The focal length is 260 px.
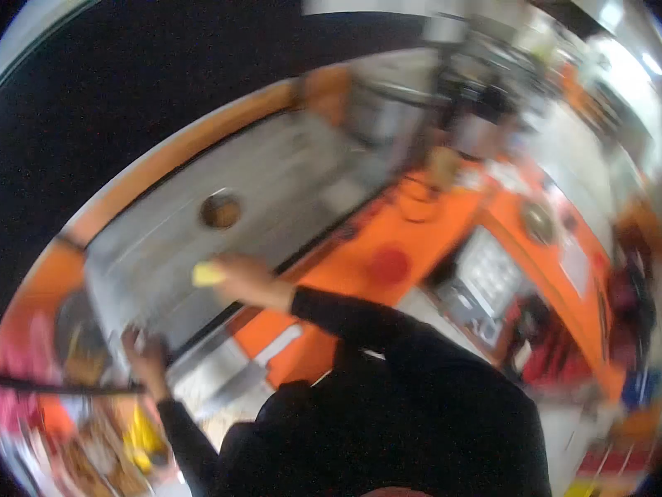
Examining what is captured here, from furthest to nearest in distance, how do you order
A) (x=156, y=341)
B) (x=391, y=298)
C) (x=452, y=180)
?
(x=452, y=180) → (x=391, y=298) → (x=156, y=341)

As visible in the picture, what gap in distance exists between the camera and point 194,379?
0.50 metres

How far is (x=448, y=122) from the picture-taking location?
0.79 m

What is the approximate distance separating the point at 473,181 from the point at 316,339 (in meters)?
0.78

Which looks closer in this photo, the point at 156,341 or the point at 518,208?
the point at 156,341

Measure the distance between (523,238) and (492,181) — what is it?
10.24 inches

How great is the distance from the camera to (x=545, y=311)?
3.510ft

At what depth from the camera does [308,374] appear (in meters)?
0.56

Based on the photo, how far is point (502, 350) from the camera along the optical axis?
136.8cm

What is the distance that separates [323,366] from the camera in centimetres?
57.5

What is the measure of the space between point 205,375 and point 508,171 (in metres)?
1.32

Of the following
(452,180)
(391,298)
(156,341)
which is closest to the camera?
(156,341)

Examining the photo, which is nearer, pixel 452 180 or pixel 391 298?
pixel 391 298

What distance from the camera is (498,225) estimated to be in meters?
0.80

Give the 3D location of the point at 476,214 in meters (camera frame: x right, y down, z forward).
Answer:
(0.532, -0.123, 0.816)

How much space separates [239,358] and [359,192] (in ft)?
1.75

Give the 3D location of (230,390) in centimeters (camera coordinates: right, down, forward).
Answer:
(-24.3, 34.5, 51.2)

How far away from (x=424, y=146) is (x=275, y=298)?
67.7 centimetres

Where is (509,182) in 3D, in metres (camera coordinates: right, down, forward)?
(0.762, -0.278, 0.863)

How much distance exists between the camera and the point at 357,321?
0.37m

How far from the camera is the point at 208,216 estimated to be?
565 mm

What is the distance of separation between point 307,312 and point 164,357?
33.1 centimetres
